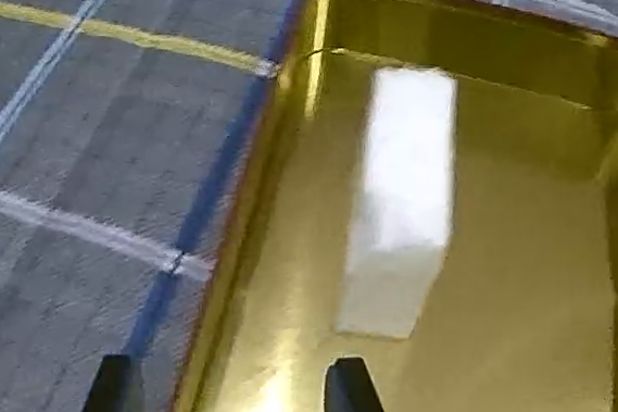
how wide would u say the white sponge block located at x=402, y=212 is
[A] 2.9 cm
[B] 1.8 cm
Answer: A
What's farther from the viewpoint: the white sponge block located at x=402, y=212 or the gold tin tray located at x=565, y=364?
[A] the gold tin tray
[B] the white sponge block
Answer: A
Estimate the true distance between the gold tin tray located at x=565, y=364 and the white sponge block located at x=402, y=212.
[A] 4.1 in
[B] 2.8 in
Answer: A
